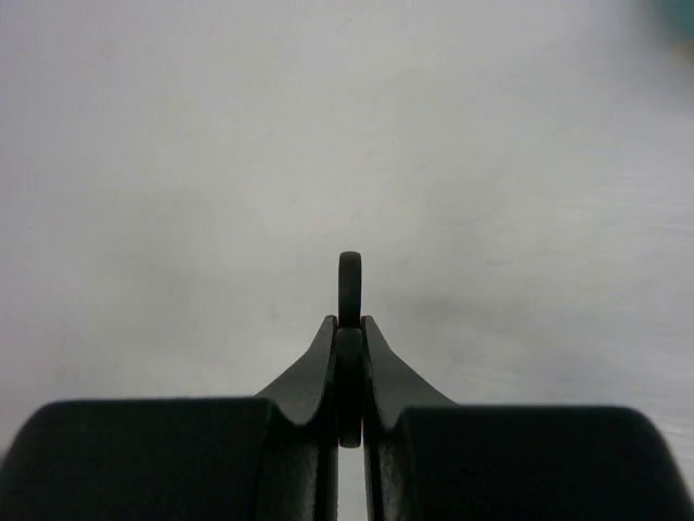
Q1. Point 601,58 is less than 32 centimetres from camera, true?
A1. Yes

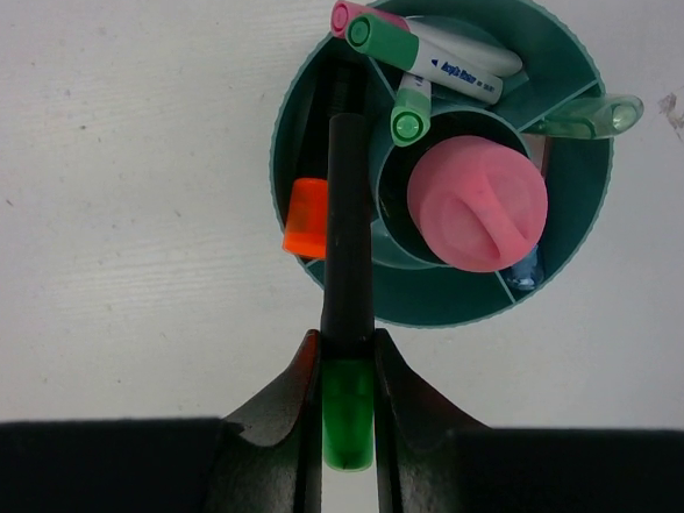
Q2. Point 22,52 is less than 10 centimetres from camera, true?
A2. No

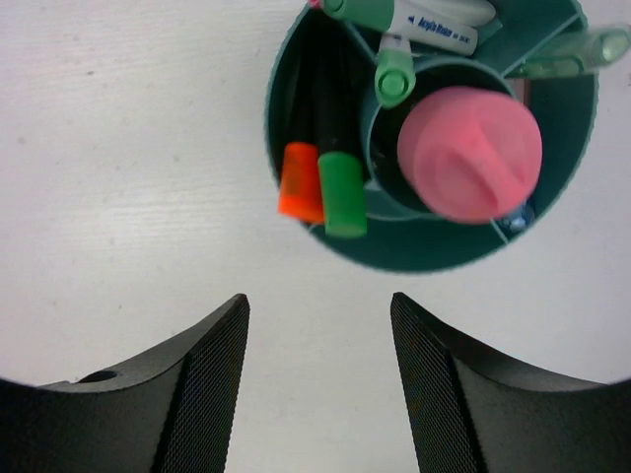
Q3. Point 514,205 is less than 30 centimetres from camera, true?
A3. Yes

